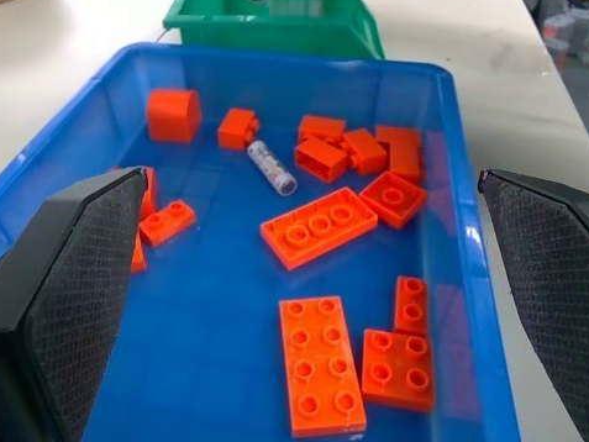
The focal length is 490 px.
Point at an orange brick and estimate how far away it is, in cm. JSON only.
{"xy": [325, 399], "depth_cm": 19.5}
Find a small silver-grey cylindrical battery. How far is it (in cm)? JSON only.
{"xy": [267, 163], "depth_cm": 30.6}
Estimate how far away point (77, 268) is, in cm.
6.9
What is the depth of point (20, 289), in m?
0.059
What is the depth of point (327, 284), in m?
0.248
